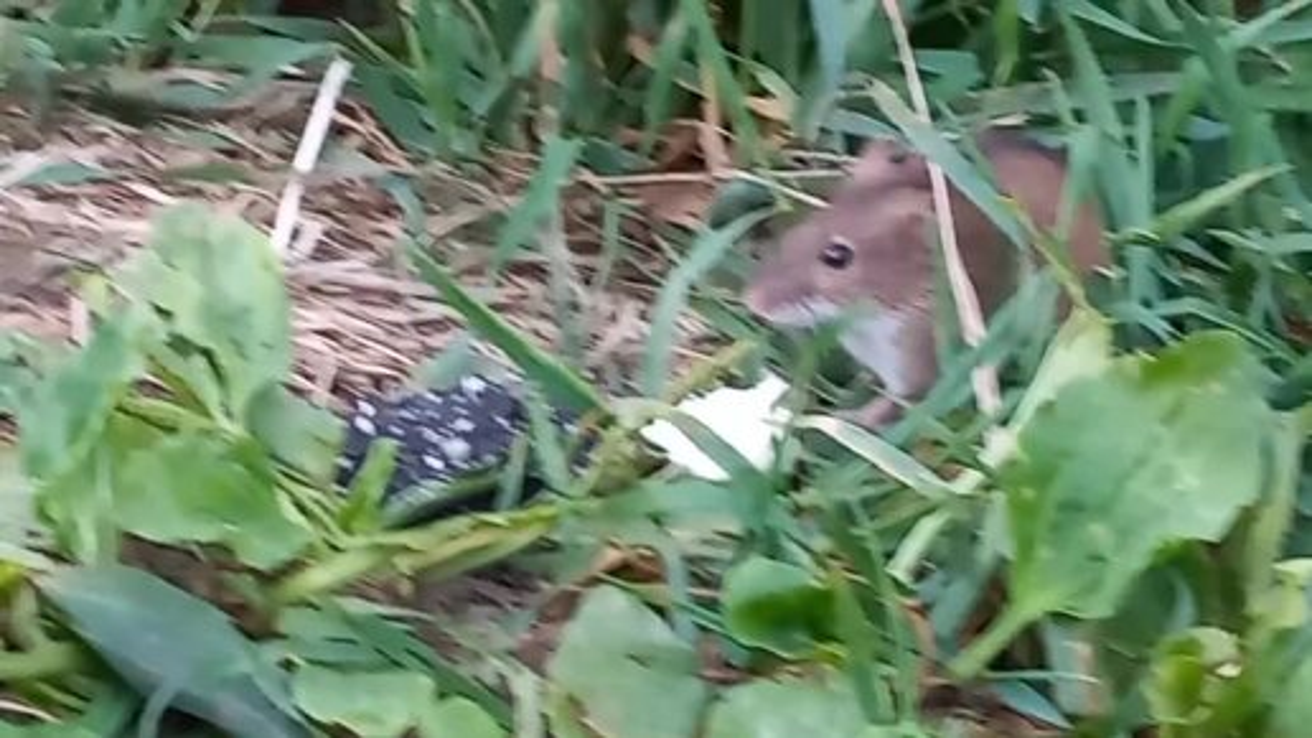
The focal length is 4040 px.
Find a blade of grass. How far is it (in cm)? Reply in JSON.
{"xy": [509, 339], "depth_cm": 81.5}
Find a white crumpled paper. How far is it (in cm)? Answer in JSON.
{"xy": [728, 423], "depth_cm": 84.6}
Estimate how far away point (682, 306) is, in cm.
90.1
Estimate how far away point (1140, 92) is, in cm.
93.4
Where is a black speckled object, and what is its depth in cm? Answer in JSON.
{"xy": [441, 441], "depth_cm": 82.2}
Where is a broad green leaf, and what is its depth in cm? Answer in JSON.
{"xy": [1127, 477], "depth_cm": 75.5}
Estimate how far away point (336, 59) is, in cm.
97.2
